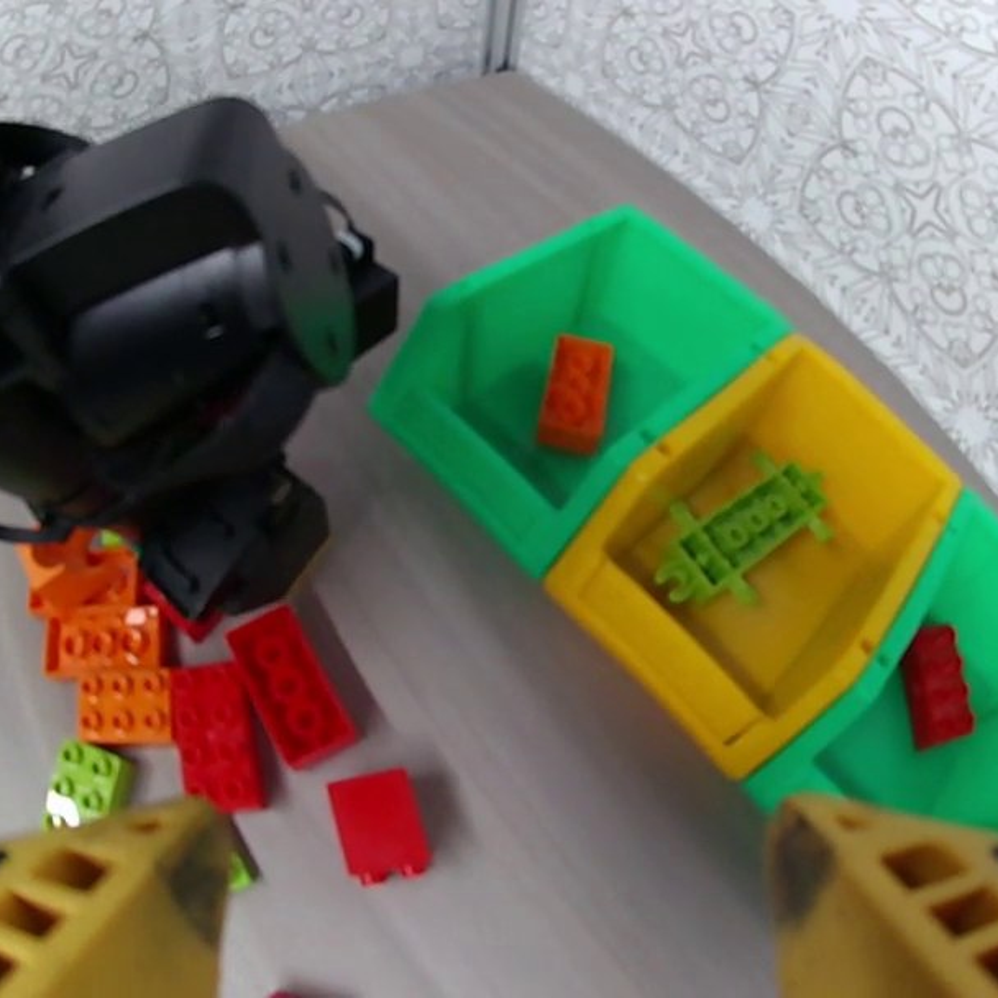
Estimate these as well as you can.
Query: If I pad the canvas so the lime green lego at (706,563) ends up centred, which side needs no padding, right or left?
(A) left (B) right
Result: (A)
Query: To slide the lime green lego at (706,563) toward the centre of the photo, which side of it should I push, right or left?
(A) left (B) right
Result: (B)
